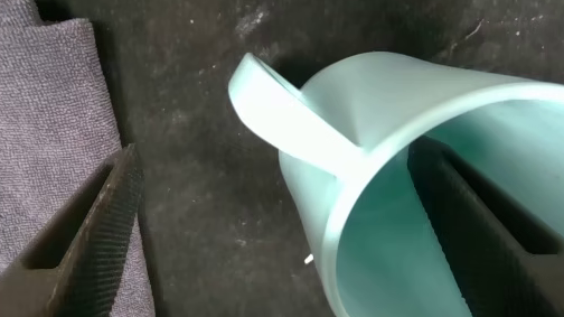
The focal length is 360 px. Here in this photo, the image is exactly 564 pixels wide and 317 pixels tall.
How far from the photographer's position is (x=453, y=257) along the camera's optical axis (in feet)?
0.329

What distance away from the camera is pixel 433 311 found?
0.376ft

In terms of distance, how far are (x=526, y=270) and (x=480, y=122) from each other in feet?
0.218

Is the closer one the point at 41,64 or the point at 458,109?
the point at 458,109

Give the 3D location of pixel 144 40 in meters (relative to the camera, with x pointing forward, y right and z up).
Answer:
(0.144, -0.056, 0.048)

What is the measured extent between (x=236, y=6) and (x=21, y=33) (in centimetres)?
7.9

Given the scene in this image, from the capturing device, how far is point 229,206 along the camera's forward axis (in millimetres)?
179

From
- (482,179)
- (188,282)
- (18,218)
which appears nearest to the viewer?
(482,179)

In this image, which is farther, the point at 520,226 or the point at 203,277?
the point at 203,277

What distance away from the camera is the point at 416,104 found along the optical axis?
0.079 metres

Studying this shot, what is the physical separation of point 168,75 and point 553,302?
14.1 centimetres

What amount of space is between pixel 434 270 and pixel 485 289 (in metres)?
0.042

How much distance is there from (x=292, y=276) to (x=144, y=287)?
3.14 inches

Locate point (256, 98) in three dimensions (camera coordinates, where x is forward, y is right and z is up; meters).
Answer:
(0.079, -0.006, 0.013)

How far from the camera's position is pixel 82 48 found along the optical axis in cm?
12.8

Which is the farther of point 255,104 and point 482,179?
point 482,179

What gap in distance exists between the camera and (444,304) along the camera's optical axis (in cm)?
11.7

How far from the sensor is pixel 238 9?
0.147 m

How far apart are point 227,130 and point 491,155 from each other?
0.103 meters

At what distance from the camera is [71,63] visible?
0.126 m

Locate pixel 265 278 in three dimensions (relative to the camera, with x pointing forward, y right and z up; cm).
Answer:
(20.0, -0.9, -6.7)

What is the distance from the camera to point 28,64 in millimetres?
117

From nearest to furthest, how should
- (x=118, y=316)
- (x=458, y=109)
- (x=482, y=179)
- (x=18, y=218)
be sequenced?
(x=458, y=109), (x=482, y=179), (x=18, y=218), (x=118, y=316)
